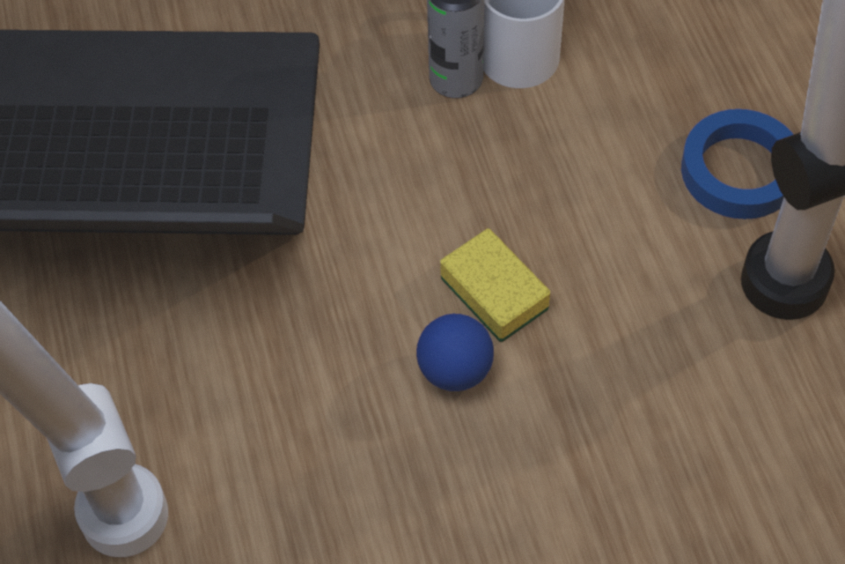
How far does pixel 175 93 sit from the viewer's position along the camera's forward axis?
58.58 inches

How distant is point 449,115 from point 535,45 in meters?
0.108

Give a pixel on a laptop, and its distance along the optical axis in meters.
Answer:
(156, 130), 1.463 meters

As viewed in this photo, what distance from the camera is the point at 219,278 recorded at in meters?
1.390

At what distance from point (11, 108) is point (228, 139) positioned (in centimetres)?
21.7

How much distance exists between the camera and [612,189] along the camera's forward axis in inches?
56.36

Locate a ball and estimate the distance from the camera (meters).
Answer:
(455, 352), 1.272 meters

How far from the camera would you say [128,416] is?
1318mm

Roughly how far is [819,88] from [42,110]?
749 millimetres

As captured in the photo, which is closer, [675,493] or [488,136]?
[675,493]

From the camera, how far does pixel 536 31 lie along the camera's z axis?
1.429 meters

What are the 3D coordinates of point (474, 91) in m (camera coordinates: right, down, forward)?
(0.051, -0.186, 1.489)

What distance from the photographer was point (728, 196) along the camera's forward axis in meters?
1.395

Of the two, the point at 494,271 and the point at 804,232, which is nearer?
the point at 804,232

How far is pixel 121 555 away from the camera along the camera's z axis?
48.96 inches

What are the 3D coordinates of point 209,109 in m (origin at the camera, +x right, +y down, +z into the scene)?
(-0.206, -0.167, 1.477)

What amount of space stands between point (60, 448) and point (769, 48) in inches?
32.08

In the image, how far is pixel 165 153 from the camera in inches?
57.09

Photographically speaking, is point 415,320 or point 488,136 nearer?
point 415,320
